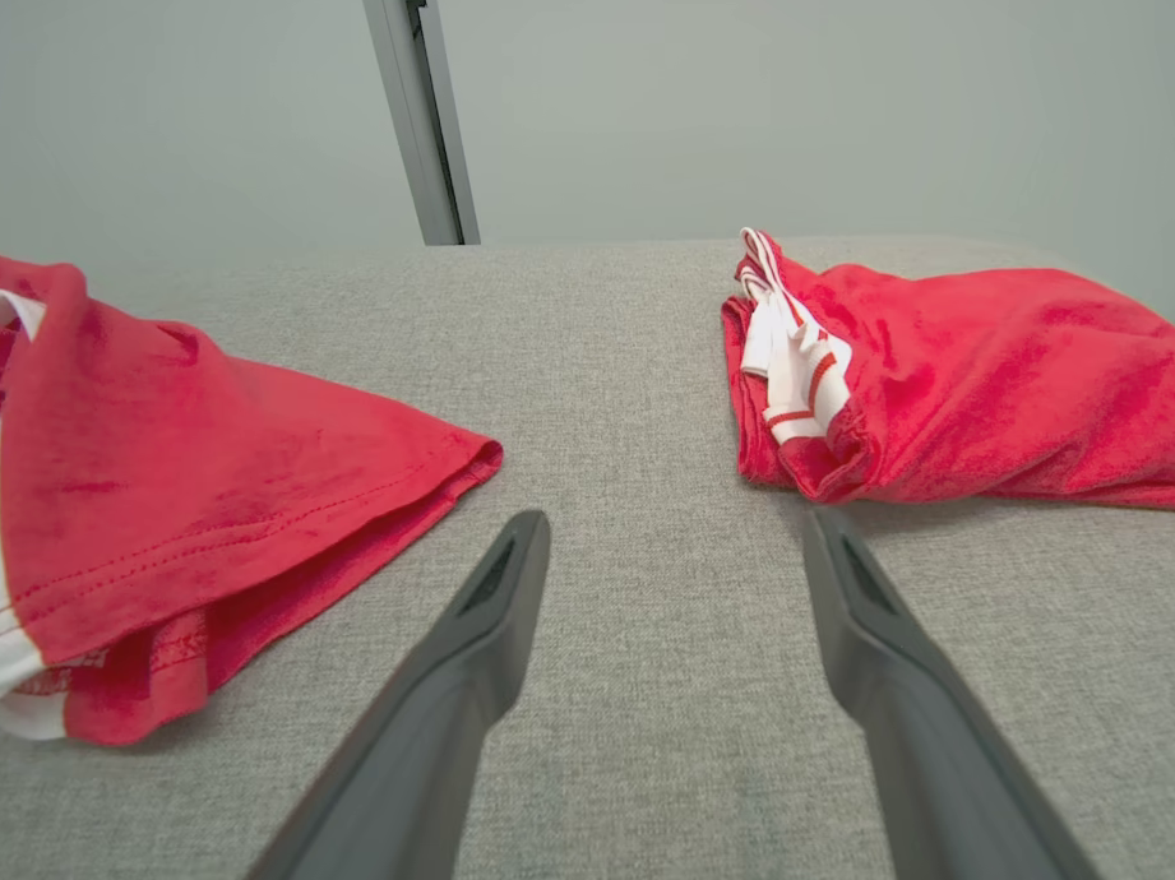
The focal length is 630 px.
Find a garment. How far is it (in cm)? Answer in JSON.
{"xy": [144, 486], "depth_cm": 16.1}
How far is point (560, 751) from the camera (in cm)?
14.5
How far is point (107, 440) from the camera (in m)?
0.162
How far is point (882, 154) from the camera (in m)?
0.711
